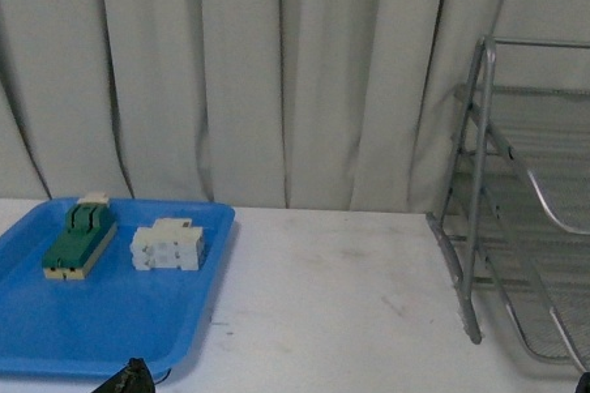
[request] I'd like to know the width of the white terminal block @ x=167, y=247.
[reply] Looks like 8.1 cm.
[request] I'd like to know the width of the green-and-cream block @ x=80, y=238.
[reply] Looks like 5.4 cm.
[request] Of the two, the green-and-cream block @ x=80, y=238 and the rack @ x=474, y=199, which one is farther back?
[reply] The green-and-cream block is the farther one.
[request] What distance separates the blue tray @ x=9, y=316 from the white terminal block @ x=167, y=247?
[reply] They're about 17.5 cm apart.
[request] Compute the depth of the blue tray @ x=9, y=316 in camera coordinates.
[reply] It's roughly 52.8 cm from the lens.
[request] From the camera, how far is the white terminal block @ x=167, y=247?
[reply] 59.5 cm.
